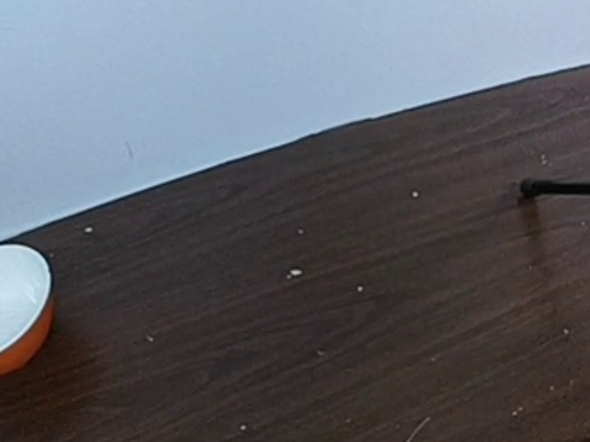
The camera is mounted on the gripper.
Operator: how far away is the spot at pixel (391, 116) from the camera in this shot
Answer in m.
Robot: 0.642 m
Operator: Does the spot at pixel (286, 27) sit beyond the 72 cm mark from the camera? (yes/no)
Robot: no
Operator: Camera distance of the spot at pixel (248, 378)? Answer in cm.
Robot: 41.3 cm
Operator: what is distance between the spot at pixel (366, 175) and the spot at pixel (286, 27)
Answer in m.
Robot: 0.163 m
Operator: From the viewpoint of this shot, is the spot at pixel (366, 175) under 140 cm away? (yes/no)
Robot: yes
